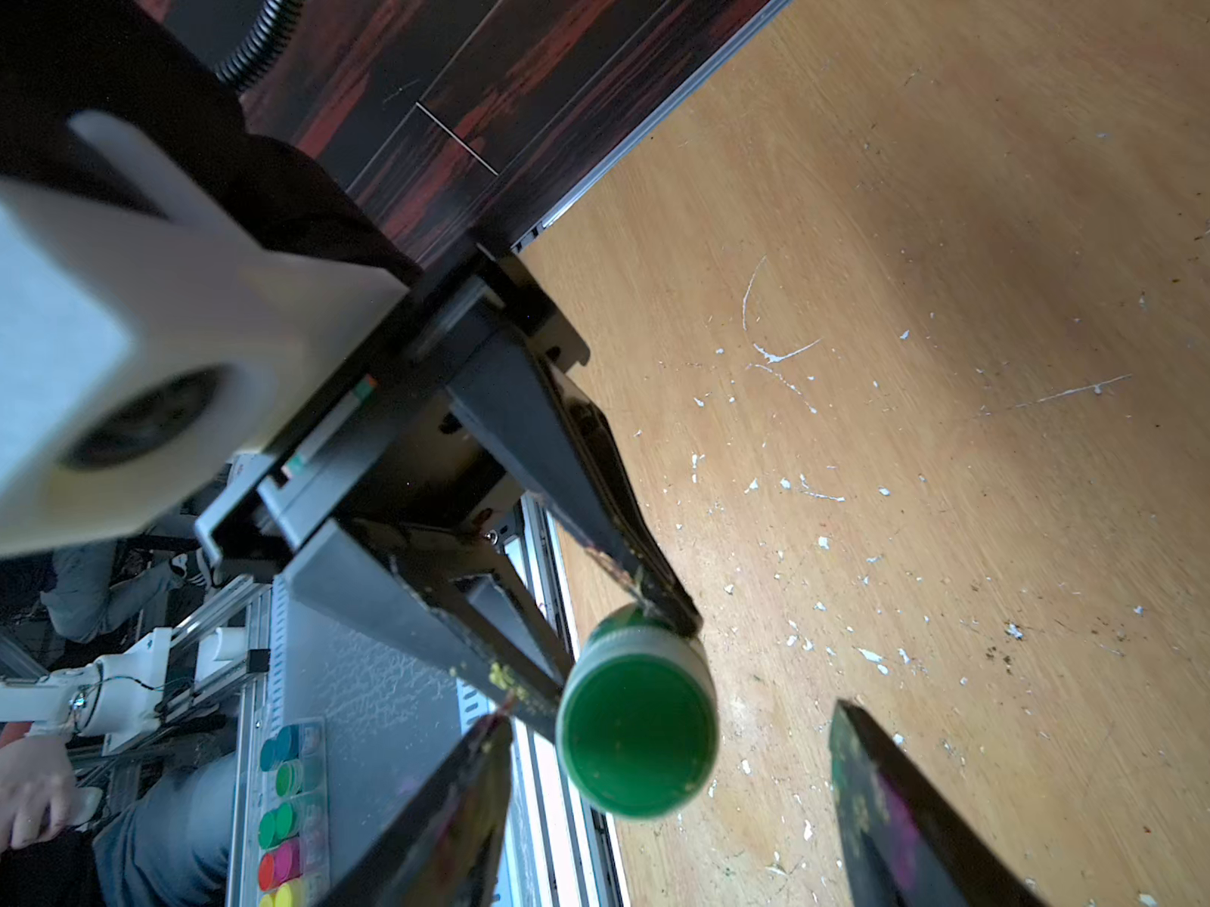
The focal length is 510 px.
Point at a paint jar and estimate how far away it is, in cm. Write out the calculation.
Pixel: (636, 713)
Edges: (567, 682), (716, 756)
Span in pixels = sqrt((716 - 567)^2 + (756 - 682)^2) = 166 px
Actual span: about 3.1 cm
Depth = focal length * actual span / span in pixels = 510 * 3.1 / 166 = 9.5 cm
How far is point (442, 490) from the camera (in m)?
0.143
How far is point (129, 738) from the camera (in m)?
0.760
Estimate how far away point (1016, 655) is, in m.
0.286
